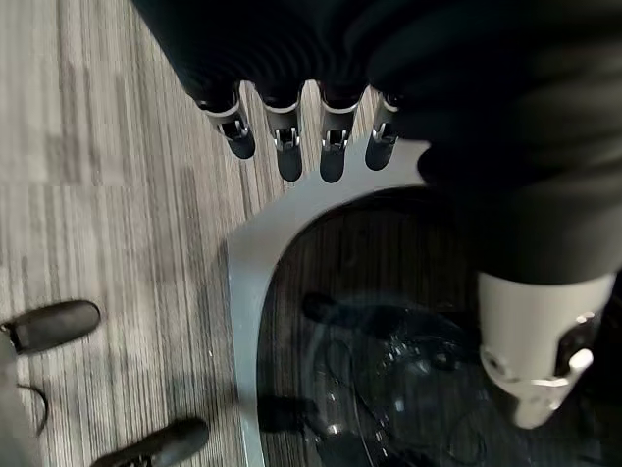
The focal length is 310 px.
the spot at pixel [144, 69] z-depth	64 centimetres
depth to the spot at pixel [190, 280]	61 centimetres
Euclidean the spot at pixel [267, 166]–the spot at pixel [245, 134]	60 centimetres
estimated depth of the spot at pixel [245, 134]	15 centimetres
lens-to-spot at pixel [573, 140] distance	5 centimetres
